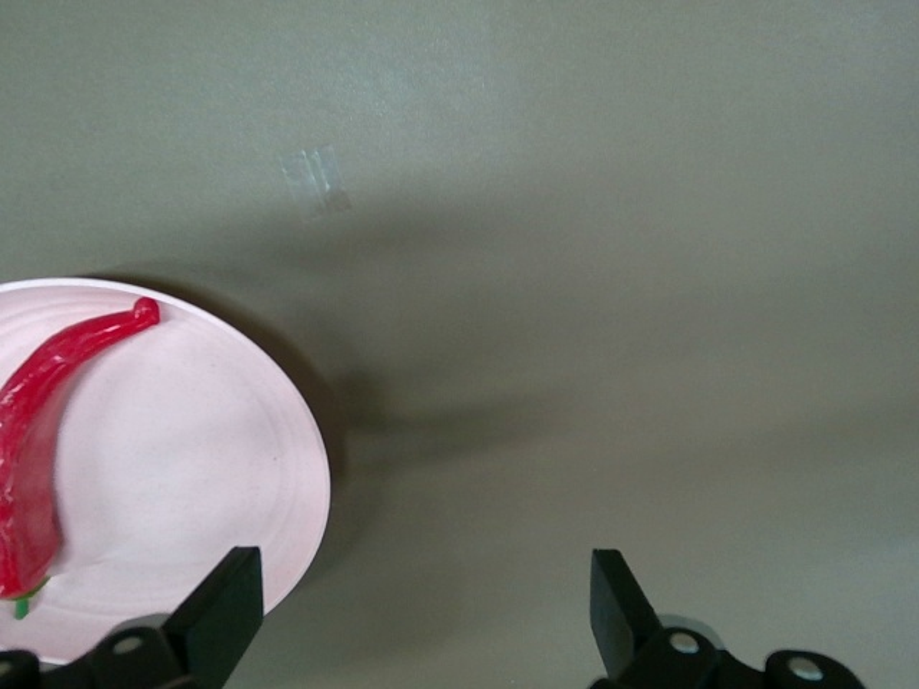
(1) What is the forward (approach-axis) distance from the jaw tips to the pink plate near <190, 458>? Reply in plain English.
Solution: The pink plate near <190, 458> is 11.2 cm ahead.
(2) Relative to my gripper, is the pink plate near <190, 458> on the left or the right? Reply in plain English.
Solution: The answer is left.
